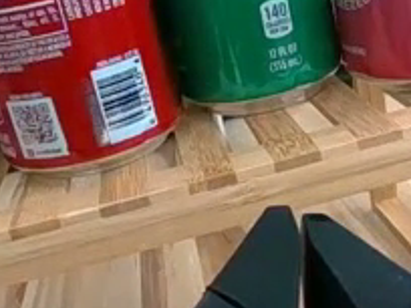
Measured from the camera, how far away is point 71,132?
0.21m

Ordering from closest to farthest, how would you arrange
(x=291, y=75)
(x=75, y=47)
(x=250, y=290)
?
(x=250, y=290), (x=75, y=47), (x=291, y=75)

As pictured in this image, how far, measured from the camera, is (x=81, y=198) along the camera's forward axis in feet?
0.68

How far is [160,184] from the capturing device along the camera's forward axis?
0.670 feet

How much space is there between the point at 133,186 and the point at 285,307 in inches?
5.48

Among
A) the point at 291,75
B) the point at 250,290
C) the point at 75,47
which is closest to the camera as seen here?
the point at 250,290

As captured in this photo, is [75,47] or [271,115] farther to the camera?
[271,115]

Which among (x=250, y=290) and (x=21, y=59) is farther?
(x=21, y=59)

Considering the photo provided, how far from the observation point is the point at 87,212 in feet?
0.65

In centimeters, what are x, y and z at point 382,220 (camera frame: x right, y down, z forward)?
(12.9, 4.8, 46.9)

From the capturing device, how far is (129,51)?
8.22 inches

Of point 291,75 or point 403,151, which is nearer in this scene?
point 403,151

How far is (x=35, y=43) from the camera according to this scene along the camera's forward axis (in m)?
0.20

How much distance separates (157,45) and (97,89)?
0.094 ft

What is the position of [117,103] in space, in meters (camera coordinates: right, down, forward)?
(-0.028, -0.016, 0.211)

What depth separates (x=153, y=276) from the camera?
495 mm

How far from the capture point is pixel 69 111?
208 millimetres

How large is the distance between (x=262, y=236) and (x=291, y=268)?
0.01 meters

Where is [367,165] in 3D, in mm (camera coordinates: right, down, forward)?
(51, 4, 202)

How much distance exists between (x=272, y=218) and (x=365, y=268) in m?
0.02

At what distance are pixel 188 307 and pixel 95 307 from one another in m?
0.07

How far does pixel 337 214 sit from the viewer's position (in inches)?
19.27
